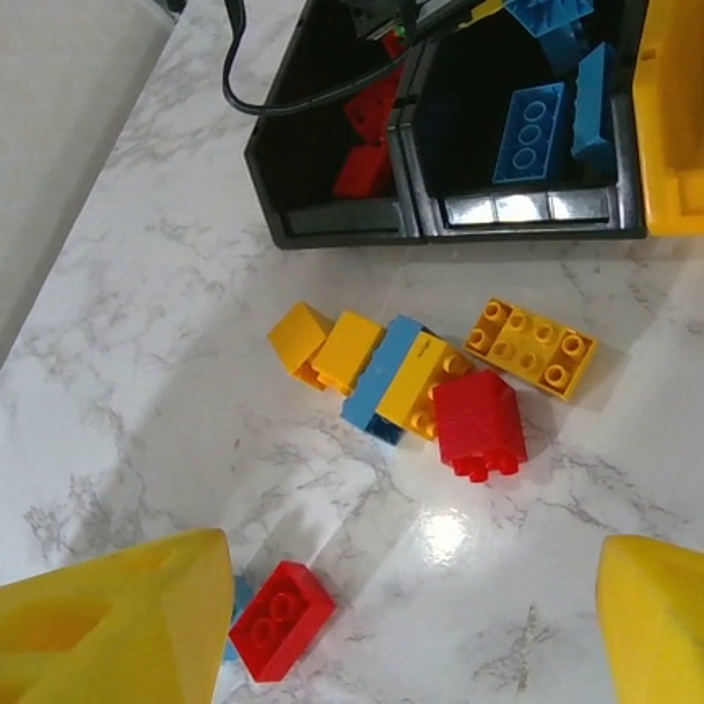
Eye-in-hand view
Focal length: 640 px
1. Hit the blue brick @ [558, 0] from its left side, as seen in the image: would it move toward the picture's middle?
no
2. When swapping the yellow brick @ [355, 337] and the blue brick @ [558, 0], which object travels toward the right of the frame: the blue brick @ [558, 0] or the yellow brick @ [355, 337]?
the yellow brick
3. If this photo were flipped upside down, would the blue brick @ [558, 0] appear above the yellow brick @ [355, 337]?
no
